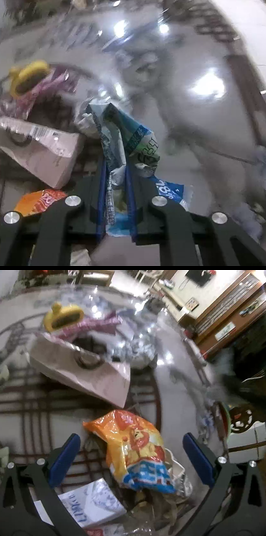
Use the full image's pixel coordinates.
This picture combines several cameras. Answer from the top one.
How far into the scene is the orange bag near column 40, row 199, counting from the camera? [centimetres] No need to be exact. Say it as you would aloud.
Twenty-one centimetres
How far into the scene is the pink bag near column 37, row 149, counting from the camera? [centimetres] No need to be exact. Say it as you would aloud.
Twenty-three centimetres
How far into the scene is the crumpled blue-and-white snack bag near column 126, row 136, counting from the camera? [centimetres] No need to be exact. Say it as you would aloud.
Twelve centimetres
How far into the scene is point column 170, row 222, counting from the camera? [centimetres] No need to be exact. Say it as you would aloud.
Seven centimetres
How far into the scene is point column 19, row 119, counting from the camera? [centimetres] No need to be exact. Say it as you would aloud.
Thirty centimetres
How far into the scene is point column 234, row 14, counting from the camera? [centimetres] No need to be exact. Say it as you would aloud.
One hundred fifty-nine centimetres
